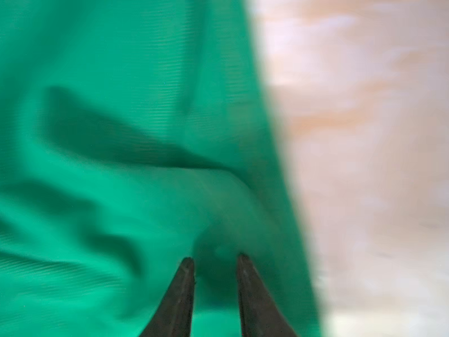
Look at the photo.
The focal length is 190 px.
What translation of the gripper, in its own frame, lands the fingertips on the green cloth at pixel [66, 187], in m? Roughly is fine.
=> 0.08 metres to the left, then 0.03 metres up, then 0.02 metres forward
